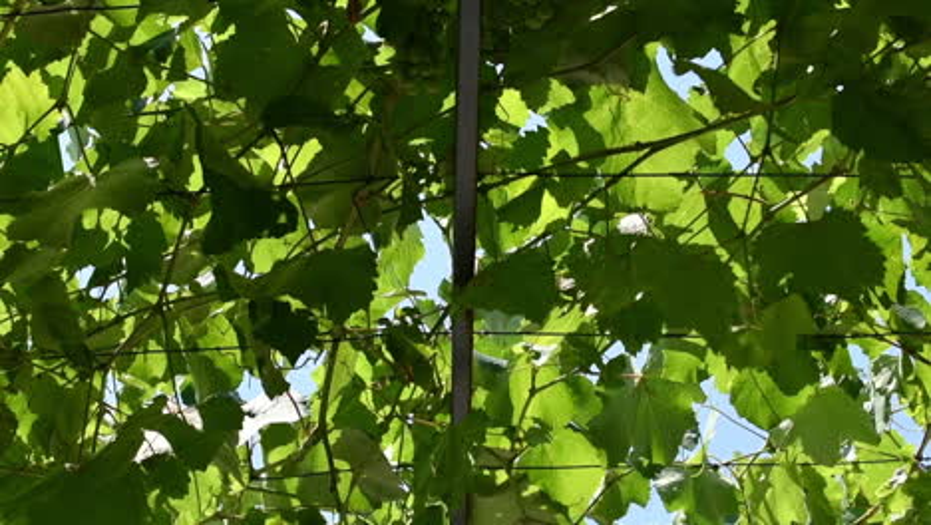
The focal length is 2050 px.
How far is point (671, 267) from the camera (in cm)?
213.8
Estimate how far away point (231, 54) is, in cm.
211.1
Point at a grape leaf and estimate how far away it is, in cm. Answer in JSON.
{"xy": [818, 257], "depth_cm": 211.8}
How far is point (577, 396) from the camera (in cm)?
278.5
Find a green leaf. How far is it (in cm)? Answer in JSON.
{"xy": [82, 197], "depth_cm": 214.6}
